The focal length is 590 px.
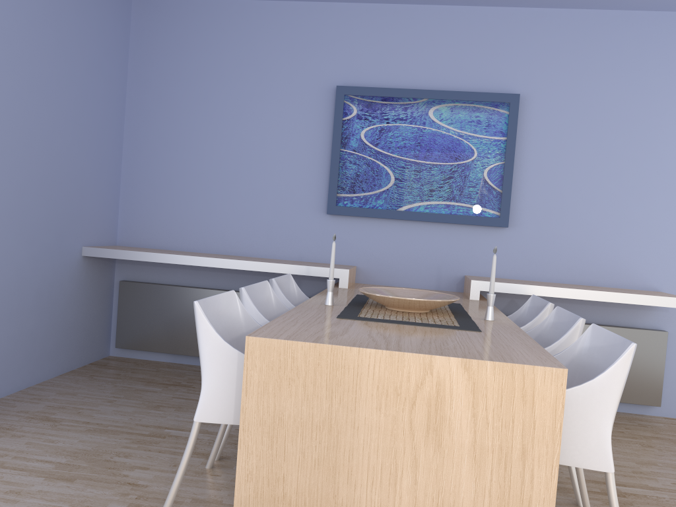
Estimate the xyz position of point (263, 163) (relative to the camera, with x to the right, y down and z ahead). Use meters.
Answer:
(-0.54, -0.66, 4.26)

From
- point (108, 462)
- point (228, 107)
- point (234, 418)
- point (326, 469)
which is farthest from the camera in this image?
point (228, 107)

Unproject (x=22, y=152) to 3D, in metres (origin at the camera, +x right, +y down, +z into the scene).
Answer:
(-1.77, -0.57, 3.29)

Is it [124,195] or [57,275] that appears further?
[124,195]

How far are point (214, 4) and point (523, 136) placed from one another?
2414mm

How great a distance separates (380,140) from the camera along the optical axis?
407 cm

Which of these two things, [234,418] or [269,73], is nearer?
[234,418]

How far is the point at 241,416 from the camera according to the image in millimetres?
1901

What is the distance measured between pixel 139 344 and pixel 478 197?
2673mm

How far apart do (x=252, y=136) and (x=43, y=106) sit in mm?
1382

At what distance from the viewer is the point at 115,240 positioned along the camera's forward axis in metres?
4.40

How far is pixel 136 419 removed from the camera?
3107mm

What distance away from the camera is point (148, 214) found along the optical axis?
4381 mm

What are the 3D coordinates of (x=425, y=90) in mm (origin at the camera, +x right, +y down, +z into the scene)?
(601, -1123, 4022)

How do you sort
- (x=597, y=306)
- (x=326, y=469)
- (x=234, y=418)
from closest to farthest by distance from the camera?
(x=326, y=469), (x=234, y=418), (x=597, y=306)

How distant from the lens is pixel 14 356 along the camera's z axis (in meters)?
3.36

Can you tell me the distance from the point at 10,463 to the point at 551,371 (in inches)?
86.7

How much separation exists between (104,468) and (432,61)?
3212mm

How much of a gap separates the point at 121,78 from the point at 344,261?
211 centimetres

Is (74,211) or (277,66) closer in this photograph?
(74,211)

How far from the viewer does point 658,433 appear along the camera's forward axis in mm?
3573

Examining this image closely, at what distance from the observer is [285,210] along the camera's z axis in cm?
424

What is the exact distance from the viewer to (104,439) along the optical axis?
9.19ft
